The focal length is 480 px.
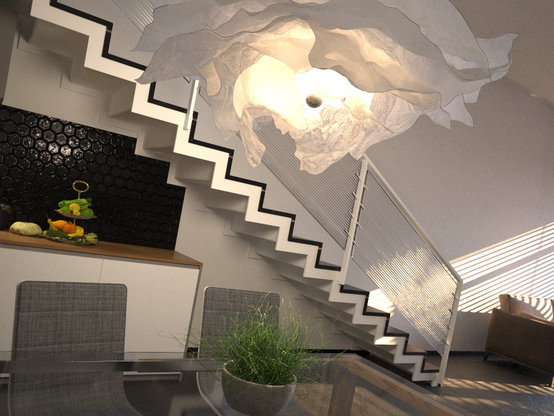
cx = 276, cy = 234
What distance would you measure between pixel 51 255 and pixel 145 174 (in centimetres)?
109

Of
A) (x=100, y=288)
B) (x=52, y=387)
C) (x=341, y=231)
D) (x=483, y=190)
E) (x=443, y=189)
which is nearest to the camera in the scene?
(x=52, y=387)

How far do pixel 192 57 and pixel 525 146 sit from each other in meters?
6.17

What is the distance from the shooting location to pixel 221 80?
158 centimetres

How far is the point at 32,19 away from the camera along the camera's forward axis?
125 inches

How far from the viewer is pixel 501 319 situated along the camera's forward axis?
19.7ft

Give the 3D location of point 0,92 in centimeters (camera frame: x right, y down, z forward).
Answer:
(-168, -86, 291)

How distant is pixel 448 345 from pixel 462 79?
12.9 ft

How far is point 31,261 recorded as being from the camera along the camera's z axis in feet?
9.46

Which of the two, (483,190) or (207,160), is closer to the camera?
(207,160)

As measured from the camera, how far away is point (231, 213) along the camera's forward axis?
4211 millimetres

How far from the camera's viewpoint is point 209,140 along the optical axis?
404cm

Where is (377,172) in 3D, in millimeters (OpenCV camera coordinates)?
(795, -490, 3797)

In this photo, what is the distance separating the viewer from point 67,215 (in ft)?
10.3

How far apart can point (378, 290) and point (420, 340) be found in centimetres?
102

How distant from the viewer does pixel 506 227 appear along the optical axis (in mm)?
6442

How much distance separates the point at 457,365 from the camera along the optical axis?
18.5 feet

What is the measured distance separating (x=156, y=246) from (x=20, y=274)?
118cm

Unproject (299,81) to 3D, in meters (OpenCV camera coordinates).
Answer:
(0.07, -0.48, 1.50)

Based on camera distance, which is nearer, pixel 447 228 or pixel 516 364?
pixel 447 228

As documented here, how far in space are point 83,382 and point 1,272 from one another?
68.1 inches

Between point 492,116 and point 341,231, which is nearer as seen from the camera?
point 341,231

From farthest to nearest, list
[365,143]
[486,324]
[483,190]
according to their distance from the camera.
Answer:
[486,324] > [483,190] > [365,143]
